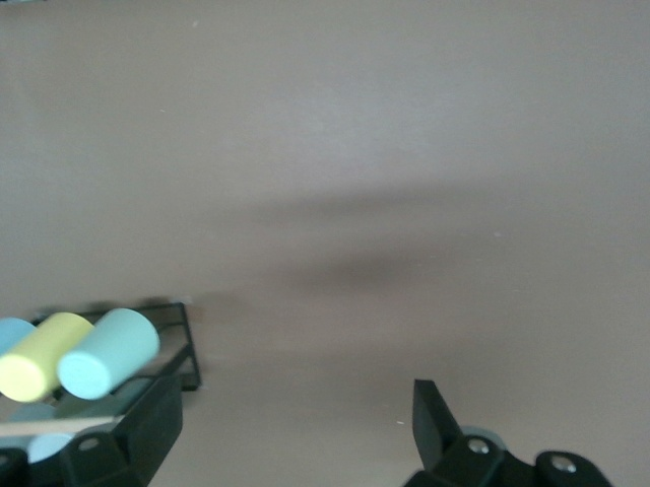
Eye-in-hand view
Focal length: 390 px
The distance of the mint cup seen at <107, 352> from the yellow cup seen at <41, 354> is about 0.072 m.
Measured from the camera, pixel <150, 143> is 0.504 m away.
The nearer to the camera, of the mint cup seen at <107, 352> and pixel <417, 221>, is the mint cup seen at <107, 352>.
The photo places the yellow cup seen at <41, 354> at a depth of 0.412 m.
Seen from the camera, pixel <396, 414> lies further off than pixel <56, 407> by about 0.110 m.
The distance between the lens and pixel <514, 398> is 0.544 m.
